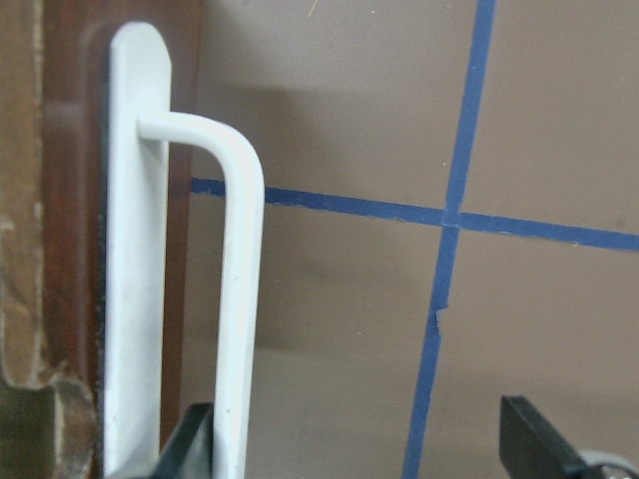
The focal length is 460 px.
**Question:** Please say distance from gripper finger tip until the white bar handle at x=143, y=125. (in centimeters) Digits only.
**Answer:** 11.5

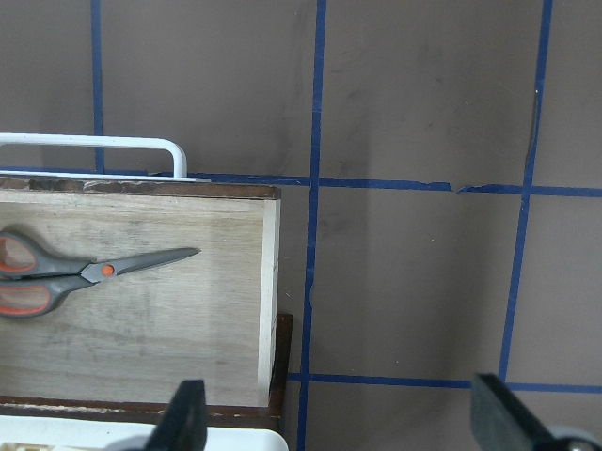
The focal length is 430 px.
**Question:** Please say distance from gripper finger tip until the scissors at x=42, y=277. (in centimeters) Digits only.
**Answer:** 32.2

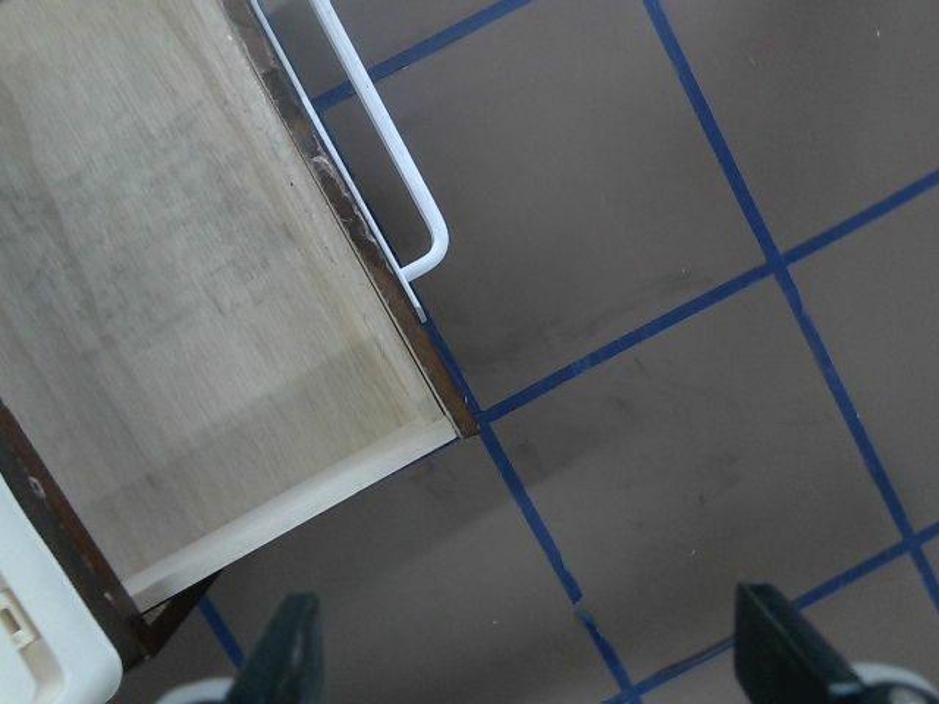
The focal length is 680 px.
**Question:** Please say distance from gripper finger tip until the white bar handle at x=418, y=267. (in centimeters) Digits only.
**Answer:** 19.5

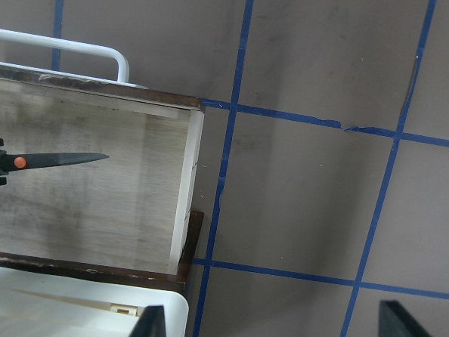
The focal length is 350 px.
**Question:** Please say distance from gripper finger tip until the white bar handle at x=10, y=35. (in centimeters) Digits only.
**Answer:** 34.3

